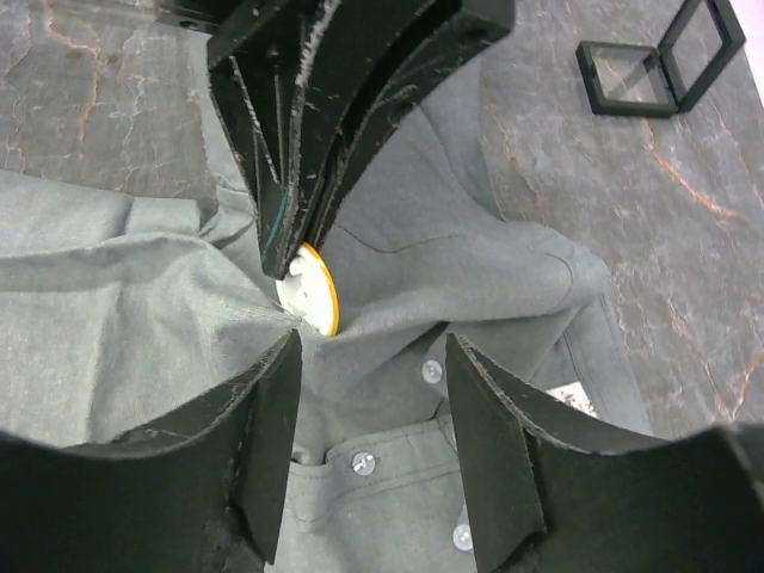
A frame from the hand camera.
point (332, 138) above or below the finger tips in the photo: above
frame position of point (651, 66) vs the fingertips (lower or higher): higher
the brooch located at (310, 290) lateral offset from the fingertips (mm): 24 to the left
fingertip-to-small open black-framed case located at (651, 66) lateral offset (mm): 231 to the right
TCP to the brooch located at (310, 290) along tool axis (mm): 34
